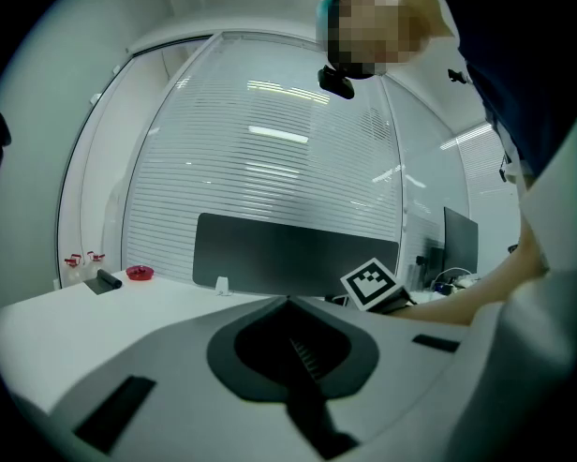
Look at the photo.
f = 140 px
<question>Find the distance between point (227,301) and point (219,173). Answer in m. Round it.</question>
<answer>~0.42m</answer>
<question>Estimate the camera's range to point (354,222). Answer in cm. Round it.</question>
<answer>~54cm</answer>
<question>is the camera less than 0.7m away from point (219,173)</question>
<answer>yes</answer>
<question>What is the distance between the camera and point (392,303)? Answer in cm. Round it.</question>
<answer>~16cm</answer>
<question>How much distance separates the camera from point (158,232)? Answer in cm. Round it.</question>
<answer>~40cm</answer>
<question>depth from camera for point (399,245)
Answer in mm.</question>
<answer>~589mm</answer>
